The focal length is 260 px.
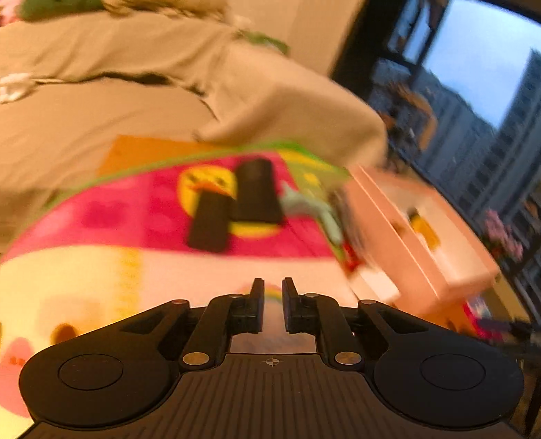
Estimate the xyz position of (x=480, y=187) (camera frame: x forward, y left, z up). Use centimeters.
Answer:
(165.0, -179.5, 28.1)

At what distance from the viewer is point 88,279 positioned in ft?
0.484

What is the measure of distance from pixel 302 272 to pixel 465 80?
264.1 centimetres

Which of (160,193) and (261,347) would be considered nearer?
(261,347)

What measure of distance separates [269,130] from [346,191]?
6.48 inches

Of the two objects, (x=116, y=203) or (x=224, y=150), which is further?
(x=224, y=150)

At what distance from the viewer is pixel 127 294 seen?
0.153 metres

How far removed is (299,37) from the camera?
0.758 meters

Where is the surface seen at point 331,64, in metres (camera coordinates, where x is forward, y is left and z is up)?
(0.643, -0.177, 0.454)

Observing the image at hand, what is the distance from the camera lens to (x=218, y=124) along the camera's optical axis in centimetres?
36.9

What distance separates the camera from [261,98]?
1.159 ft

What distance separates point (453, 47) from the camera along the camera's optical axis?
1.596 metres

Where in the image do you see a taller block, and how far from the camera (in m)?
(259, 196), 0.262 m

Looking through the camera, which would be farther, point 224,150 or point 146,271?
point 224,150

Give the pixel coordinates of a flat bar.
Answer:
(211, 221)

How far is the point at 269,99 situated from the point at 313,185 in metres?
0.145

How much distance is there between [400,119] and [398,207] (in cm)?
224.6

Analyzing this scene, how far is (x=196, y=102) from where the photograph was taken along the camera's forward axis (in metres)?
0.692

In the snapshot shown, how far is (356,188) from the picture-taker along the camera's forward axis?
0.307m
